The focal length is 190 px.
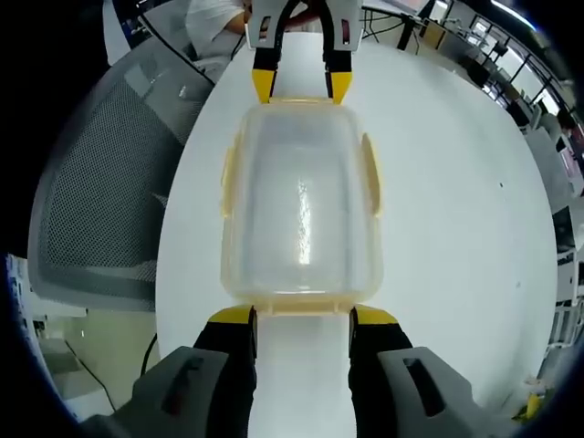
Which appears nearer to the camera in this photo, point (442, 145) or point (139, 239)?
point (139, 239)

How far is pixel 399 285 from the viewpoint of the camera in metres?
0.18

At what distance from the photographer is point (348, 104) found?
0.844ft

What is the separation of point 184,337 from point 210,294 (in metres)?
0.07

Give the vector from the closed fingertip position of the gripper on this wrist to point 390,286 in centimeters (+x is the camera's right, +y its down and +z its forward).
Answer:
(8.8, 1.4, 5.7)

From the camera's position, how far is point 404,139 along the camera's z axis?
0.24 meters

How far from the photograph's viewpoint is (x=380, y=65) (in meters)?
0.31

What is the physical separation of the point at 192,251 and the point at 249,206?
8.8 cm

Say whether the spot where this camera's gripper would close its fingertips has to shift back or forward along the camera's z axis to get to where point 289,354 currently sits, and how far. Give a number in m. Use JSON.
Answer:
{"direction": "forward", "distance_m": 0.037}

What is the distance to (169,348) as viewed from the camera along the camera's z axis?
0.16m

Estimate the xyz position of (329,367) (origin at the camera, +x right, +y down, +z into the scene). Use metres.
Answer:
(0.033, 0.152, 0.160)

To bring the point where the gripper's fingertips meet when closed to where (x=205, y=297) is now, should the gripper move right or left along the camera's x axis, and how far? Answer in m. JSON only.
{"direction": "left", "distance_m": 0.110}

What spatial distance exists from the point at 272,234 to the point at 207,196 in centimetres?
10.2

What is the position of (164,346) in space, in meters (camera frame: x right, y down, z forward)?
(-0.164, 0.153, 0.158)

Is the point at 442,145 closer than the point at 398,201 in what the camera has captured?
No

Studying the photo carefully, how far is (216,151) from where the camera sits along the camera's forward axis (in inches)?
9.02

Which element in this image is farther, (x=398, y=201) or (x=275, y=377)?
(x=398, y=201)

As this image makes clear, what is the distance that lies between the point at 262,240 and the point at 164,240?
135 millimetres

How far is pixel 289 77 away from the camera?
278mm

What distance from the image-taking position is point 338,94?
15.3cm

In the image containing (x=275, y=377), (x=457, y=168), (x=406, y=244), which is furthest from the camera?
(x=457, y=168)

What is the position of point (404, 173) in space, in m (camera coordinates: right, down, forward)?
(0.141, -0.064, 0.223)

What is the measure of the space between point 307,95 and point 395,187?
0.20m

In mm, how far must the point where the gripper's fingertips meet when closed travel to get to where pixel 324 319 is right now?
66

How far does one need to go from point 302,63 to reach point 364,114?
0.620 ft

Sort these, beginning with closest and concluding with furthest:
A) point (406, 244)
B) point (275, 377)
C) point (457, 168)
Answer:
point (275, 377)
point (406, 244)
point (457, 168)

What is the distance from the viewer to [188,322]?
17.0 cm
